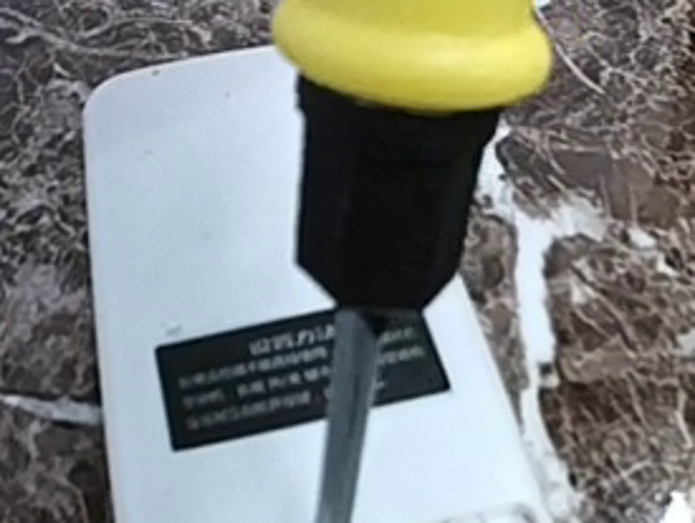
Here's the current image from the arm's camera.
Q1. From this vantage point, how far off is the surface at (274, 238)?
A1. 5.0 inches

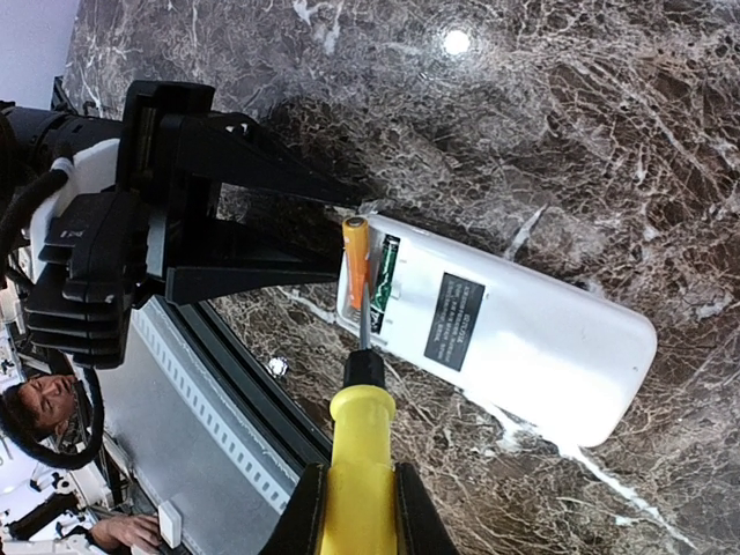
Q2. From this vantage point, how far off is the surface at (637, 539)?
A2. 5.1 inches

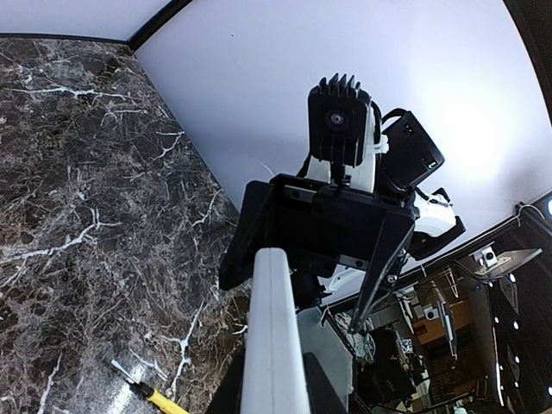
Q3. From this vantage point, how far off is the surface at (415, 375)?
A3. 128.5 inches

